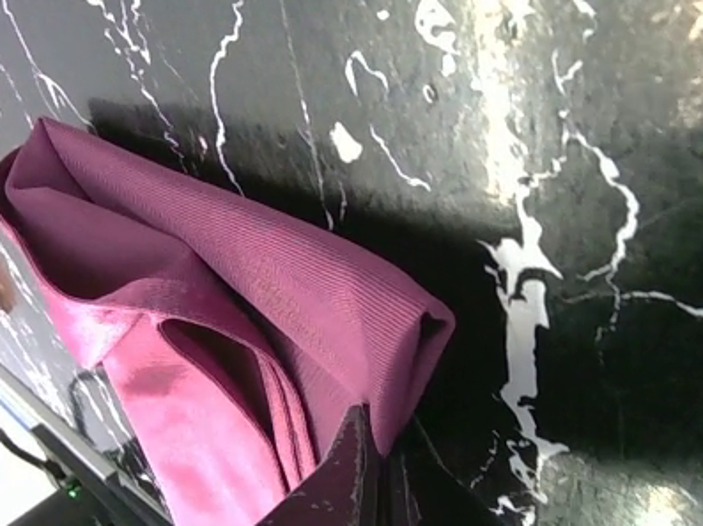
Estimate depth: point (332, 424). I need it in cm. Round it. 15 centimetres
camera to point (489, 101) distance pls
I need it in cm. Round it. 9 centimetres
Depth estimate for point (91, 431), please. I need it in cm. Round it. 43 centimetres
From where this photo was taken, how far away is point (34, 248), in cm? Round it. 17 centimetres
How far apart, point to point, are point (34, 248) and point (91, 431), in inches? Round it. 12 inches
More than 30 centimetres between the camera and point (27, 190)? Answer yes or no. no
